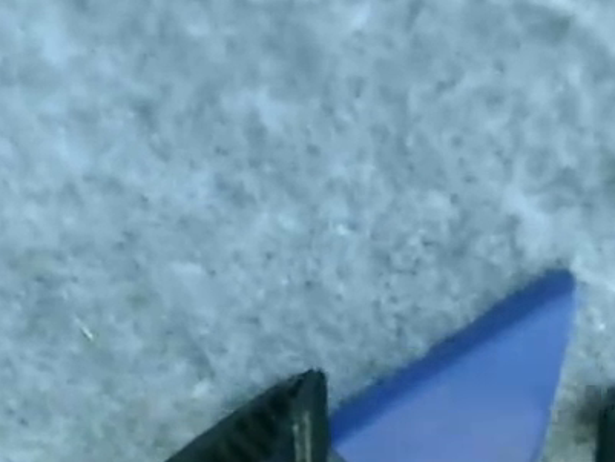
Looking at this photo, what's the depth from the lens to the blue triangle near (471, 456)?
11 centimetres
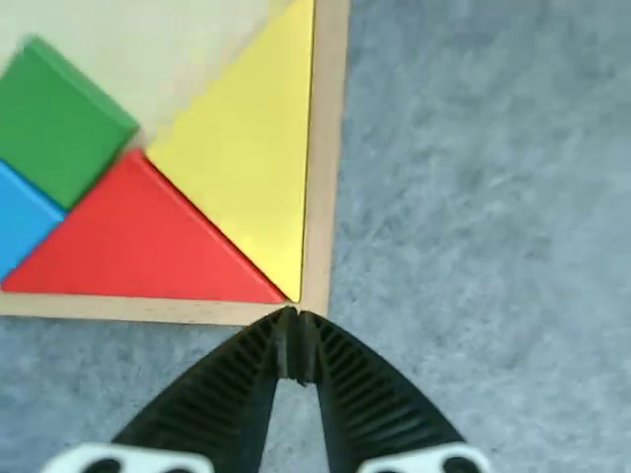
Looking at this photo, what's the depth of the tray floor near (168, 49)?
13 centimetres
